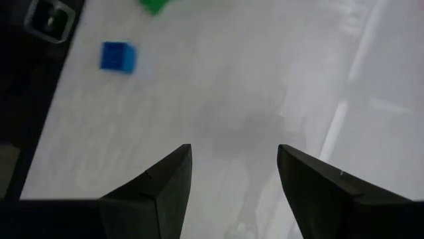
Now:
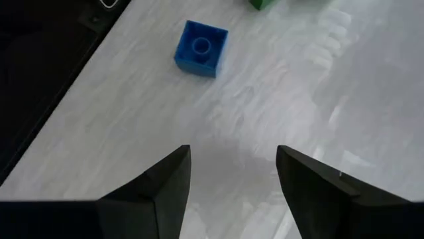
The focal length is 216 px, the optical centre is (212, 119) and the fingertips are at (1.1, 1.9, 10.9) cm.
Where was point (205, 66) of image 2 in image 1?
[119, 69]
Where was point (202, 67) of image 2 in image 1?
[119, 69]
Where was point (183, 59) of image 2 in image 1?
[107, 67]
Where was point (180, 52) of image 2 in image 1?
[103, 63]
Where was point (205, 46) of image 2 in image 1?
[115, 57]
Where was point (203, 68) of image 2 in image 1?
[120, 69]
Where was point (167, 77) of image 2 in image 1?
[104, 79]
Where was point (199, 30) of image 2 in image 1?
[111, 47]
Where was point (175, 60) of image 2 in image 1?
[102, 69]
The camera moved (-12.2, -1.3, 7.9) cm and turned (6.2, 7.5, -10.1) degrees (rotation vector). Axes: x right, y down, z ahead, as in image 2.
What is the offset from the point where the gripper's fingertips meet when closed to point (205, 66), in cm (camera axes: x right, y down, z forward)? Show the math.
Same point in image 1: (119, 69)
Lens distortion: small
With the camera's turn undone = (119, 69) rotated by (-6.2, -7.5, 10.1) degrees = (95, 72)
Parallax in x = 95 − 205 = -110 px
Pixels from centre = 95 − 212 = -117 px
Depth = (focal length × move right − pixels from centre × move ahead) ÷ parallax = (216 × (-12.2) − (-117) × 7.9) ÷ (-110) = (-2635.2 − (-924.3)) ÷ (-110) = -1710.9 ÷ (-110) = 15.6 cm
Right of the camera = (x − centre x) × depth ÷ focal length = (205 − 212) × 15.6 ÷ 216 = -0.5 cm
Down from the camera = (y − centre y) × depth ÷ focal length = (66 − 119) × 15.6 ÷ 216 = -3.8 cm
From the fingertips = (right, down, depth) − fingertips = (-0.5, -3.8, 15.6) − (1.1, 1.9, 10.9) = (-1.6, -5.7, 4.7) cm
Between the fingers? no
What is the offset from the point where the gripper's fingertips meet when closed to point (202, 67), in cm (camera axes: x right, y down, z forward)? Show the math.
Same point in image 1: (119, 69)
Lens distortion: small
With the camera's turn undone = (119, 69) rotated by (-6.2, -7.5, 10.1) degrees = (95, 72)
Parallax in x = 95 − 202 = -107 px
Pixels from centre = 95 − 212 = -117 px
Depth = (focal length × move right − pixels from centre × move ahead) ÷ parallax = (216 × (-12.2) − (-117) × 7.9) ÷ (-107) = (-2635.2 − (-924.3)) ÷ (-107) = -1710.9 ÷ (-107) = 16.0 cm
Right of the camera = (x − centre x) × depth ÷ focal length = (202 − 212) × 16.0 ÷ 216 = -0.7 cm
Down from the camera = (y − centre y) × depth ÷ focal length = (67 − 119) × 16.0 ÷ 216 = -3.9 cm
From the fingertips = (right, down, depth) − fingertips = (-0.7, -3.9, 16.0) − (1.1, 1.9, 10.9) = (-1.8, -5.8, 5.1) cm
Between the fingers? no
